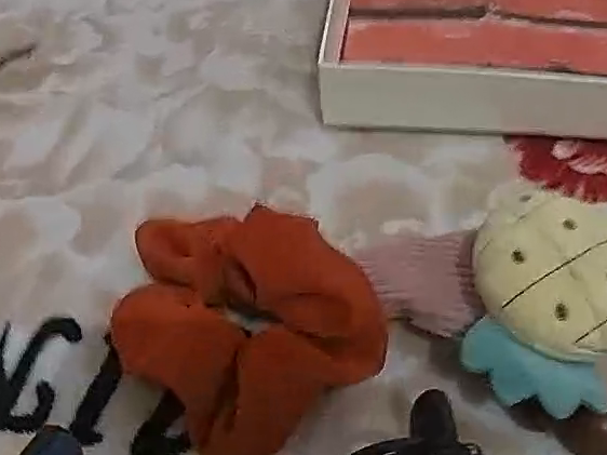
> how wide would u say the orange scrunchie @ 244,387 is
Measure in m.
0.066 metres
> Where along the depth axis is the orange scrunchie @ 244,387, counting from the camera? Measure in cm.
19.4 centimetres
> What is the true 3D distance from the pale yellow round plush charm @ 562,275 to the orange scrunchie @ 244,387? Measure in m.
0.101 metres
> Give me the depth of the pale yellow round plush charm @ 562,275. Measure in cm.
19.5 centimetres
